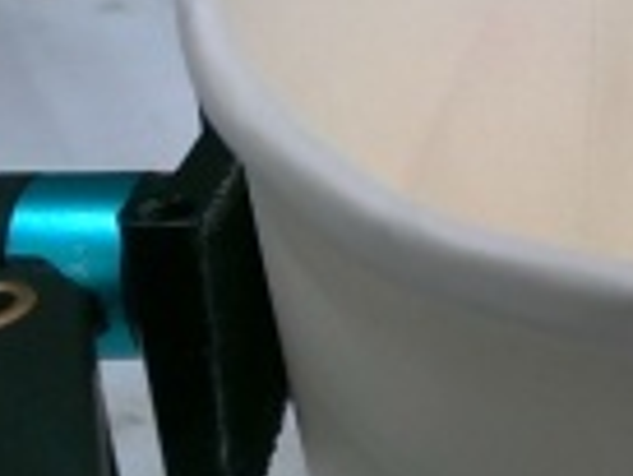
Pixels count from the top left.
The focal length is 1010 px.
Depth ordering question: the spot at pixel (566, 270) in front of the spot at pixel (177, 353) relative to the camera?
Yes.

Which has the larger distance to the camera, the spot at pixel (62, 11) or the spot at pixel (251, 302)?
spot at pixel (62, 11)

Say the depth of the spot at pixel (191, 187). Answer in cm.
8.6

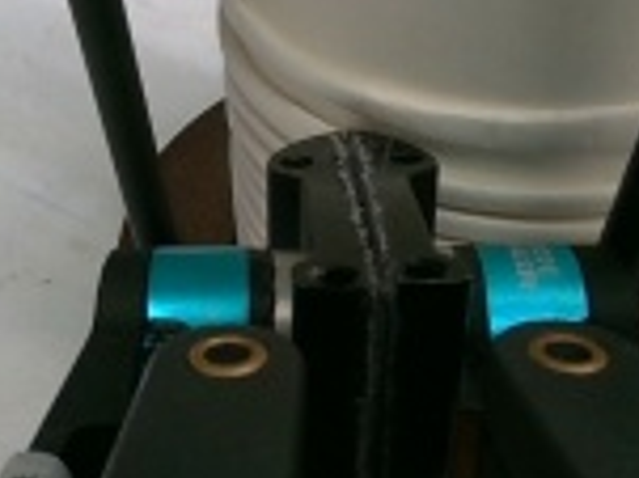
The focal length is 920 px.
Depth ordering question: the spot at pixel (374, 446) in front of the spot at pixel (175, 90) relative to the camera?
Yes.

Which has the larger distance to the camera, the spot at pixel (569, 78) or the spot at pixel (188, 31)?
spot at pixel (188, 31)

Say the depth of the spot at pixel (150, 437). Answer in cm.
6.0

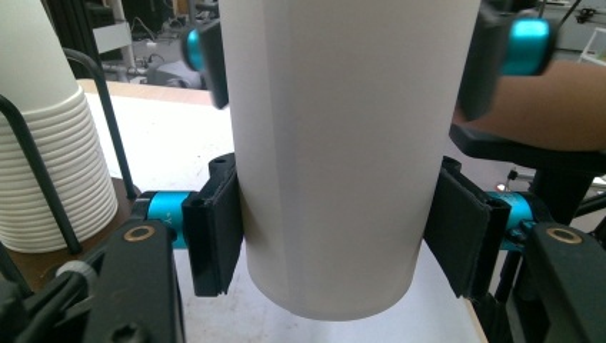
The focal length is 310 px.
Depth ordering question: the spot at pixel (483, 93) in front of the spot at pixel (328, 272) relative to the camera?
No.

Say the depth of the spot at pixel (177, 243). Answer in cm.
8.3

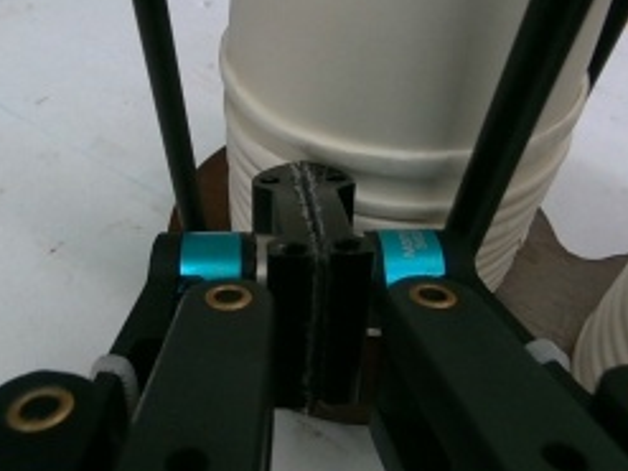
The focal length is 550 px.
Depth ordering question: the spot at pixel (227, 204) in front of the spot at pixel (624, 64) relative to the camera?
Yes.

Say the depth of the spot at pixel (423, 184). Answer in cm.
9.7

